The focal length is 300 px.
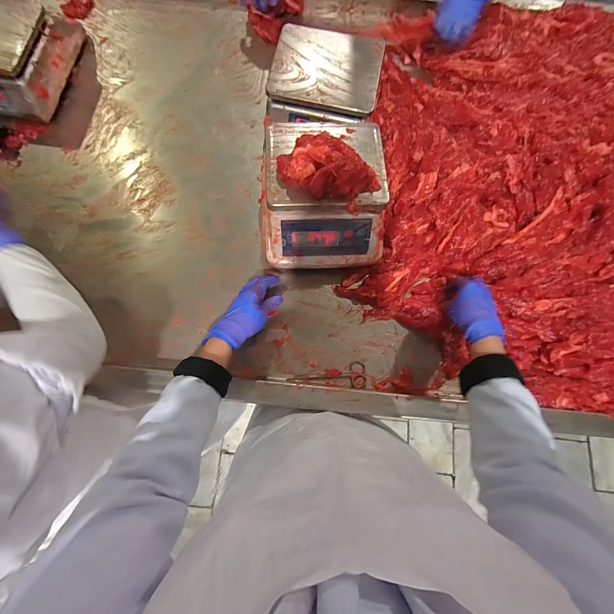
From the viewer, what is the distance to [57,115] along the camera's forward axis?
0.684 m

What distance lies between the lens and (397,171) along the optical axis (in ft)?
2.098

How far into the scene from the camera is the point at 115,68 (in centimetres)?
72.5

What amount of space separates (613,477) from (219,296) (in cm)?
179.8

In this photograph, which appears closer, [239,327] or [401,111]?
[239,327]

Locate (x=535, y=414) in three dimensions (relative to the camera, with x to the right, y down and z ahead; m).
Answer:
(0.285, 0.134, 0.371)

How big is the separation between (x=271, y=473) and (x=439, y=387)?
408 millimetres

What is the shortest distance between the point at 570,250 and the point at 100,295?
91.7 centimetres

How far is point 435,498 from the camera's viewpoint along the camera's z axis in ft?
0.804

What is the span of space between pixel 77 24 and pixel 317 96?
0.633m

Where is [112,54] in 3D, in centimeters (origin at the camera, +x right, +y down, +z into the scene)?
(-48.6, -63.2, 73.2)

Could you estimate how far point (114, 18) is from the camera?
750 millimetres

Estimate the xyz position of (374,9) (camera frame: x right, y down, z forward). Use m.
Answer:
(0.175, -0.776, 0.760)

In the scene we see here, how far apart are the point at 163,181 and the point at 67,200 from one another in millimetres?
208

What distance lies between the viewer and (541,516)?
0.921 feet

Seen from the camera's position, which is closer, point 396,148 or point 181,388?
point 181,388

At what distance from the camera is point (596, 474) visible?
4.227 feet

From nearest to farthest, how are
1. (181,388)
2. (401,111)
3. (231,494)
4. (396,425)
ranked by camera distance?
(231,494)
(181,388)
(401,111)
(396,425)

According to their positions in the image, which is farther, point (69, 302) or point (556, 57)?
point (556, 57)

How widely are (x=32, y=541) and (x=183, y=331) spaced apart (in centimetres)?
34.2

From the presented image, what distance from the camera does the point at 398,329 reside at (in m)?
0.592

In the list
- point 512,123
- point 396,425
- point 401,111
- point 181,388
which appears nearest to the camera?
point 181,388

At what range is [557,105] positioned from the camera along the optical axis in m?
0.594
